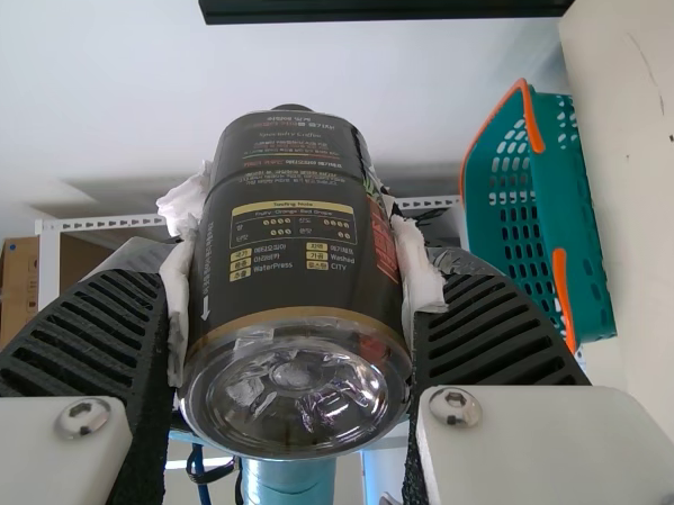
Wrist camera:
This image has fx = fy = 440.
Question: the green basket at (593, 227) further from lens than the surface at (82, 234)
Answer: nope

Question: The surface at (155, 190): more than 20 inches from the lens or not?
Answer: yep

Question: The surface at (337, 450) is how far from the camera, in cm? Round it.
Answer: 11 centimetres

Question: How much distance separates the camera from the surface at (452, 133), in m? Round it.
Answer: 0.97 metres

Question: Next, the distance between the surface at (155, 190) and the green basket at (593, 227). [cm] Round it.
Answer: 109 centimetres

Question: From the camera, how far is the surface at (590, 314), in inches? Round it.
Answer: 20 inches

